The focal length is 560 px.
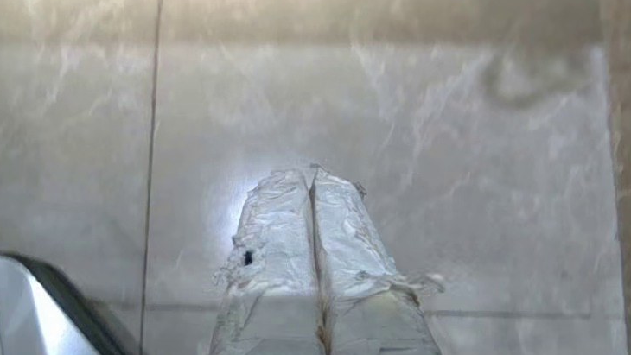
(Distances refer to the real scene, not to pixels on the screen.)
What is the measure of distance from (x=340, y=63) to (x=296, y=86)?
61 millimetres

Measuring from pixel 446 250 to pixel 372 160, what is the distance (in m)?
0.135

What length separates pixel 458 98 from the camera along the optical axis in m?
0.692

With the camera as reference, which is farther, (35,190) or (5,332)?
(35,190)

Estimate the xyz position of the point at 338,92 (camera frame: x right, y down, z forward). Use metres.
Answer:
(0.025, -0.101, 0.682)

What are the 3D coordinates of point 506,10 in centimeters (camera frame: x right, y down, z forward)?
(23.2, -20.4, 72.5)

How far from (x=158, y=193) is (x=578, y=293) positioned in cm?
49.4

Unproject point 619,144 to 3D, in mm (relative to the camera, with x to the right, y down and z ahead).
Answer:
(348, -36, 679)

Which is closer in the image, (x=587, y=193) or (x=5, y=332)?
(x=5, y=332)

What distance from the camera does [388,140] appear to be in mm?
673

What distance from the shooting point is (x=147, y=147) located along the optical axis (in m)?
0.648

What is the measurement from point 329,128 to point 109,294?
0.323m

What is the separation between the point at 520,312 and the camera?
0.638m

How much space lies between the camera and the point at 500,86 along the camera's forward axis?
0.700 metres

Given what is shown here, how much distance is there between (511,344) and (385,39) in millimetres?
386

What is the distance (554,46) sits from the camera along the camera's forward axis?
71.9cm

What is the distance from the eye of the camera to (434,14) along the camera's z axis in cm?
71.6

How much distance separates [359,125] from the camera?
675mm

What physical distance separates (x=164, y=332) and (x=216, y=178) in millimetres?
187

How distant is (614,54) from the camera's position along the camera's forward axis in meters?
0.700
